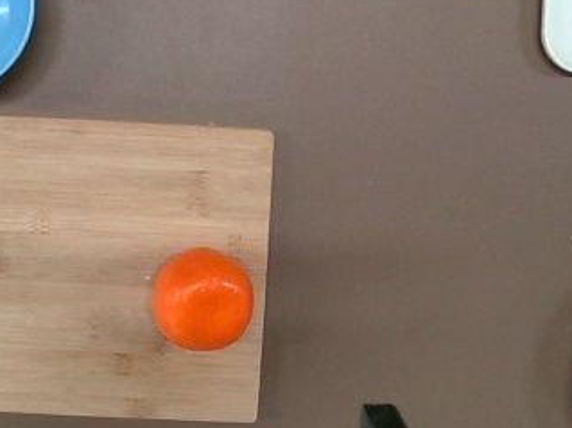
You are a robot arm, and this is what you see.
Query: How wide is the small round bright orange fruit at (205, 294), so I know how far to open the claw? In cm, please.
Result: Approx. 7.1 centimetres.
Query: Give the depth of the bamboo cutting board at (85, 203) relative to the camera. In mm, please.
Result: Approx. 548 millimetres.
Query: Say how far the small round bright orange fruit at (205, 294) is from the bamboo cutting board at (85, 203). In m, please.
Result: Approx. 0.127 metres.
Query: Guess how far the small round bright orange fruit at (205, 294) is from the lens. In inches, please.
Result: Approx. 19.2 inches.
